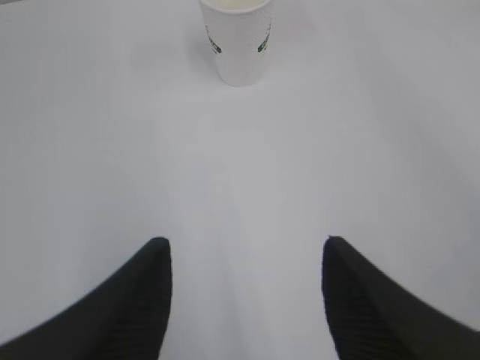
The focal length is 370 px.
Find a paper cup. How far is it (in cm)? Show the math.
Position in the image: (238, 41)
Endpoints: (209, 43), (268, 43)
Size in the image = 268 - 209 = 59 px
True size ≈ 6.4 cm
Depth = focal length × true size / size in the image = 370 × 6.4 / 59 = 40.1 cm
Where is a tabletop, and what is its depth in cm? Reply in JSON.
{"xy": [240, 172], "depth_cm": 39.0}
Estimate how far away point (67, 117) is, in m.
0.440
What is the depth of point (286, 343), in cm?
30.5
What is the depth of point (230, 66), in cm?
42.0
